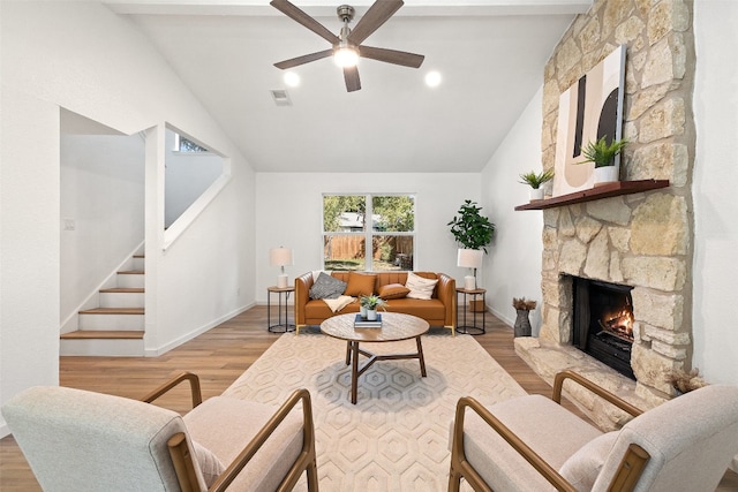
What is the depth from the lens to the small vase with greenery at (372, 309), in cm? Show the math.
Opposite edges: (372, 294), (372, 321)
Real size across the view ≈ 25.6 cm
Apparent size = 321 - 294 = 27 px
Focal length ≈ 340 px
Distance = focal length * real size / apparent size = 340 * 25.6 / 27 = 322.4 cm
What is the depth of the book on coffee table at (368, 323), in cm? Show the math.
Opposite edges: (354, 320), (382, 320)
Real size across the view ≈ 26.3 cm
Apparent size = 382 - 354 = 28 px
Distance = focal length * real size / apparent size = 340 * 26.3 / 28 = 319.4 cm
